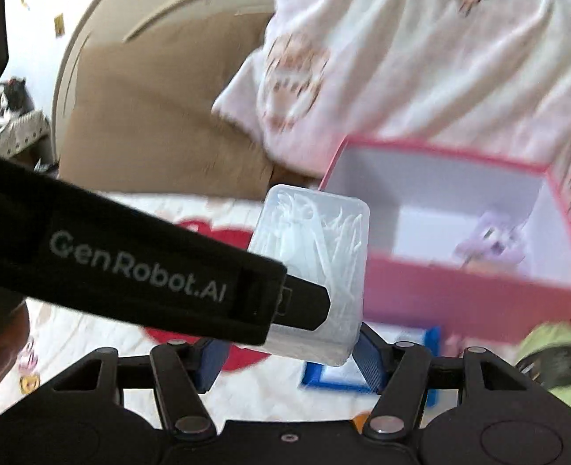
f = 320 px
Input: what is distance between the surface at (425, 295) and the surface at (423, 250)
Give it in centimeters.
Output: 12.9 centimeters.
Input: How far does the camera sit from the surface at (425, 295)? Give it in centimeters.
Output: 27.6 centimeters.
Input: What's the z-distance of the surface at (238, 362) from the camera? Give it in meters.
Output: 0.314 meters.
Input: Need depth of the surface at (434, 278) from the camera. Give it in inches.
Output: 10.1 inches.
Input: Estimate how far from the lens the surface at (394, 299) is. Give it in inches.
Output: 11.6 inches.
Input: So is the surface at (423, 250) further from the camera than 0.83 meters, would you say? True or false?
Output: False.
